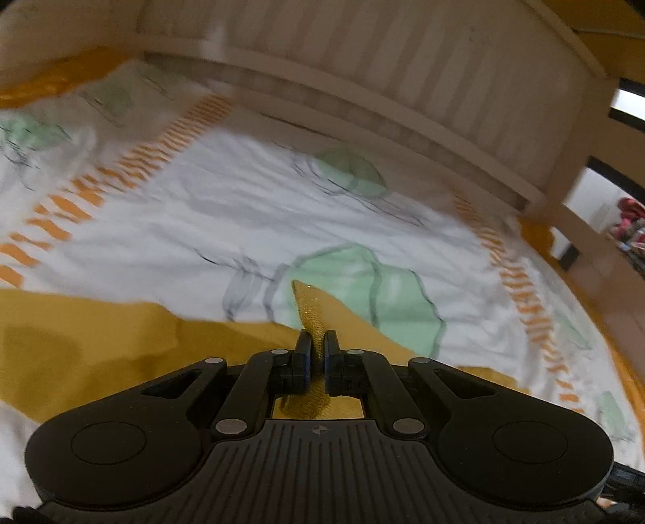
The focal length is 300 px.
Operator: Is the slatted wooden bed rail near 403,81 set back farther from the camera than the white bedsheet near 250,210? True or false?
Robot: true
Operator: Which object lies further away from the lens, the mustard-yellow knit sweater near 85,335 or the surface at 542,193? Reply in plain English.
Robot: Depth comparison of the mustard-yellow knit sweater near 85,335 and the surface at 542,193: the farther is the surface at 542,193.
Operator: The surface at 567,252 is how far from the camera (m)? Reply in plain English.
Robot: The depth of the surface at 567,252 is 0.914 meters.
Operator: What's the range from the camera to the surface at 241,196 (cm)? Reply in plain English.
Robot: Seen from the camera, the surface at 241,196 lies at a depth of 49.2 centimeters.
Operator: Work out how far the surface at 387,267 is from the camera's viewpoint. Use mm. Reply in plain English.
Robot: The surface at 387,267 lies at roughly 447 millimeters from the camera.
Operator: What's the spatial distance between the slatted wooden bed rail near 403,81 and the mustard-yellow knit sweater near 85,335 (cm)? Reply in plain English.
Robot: A string stretched from the slatted wooden bed rail near 403,81 to the mustard-yellow knit sweater near 85,335 would measure 113.5 centimeters.
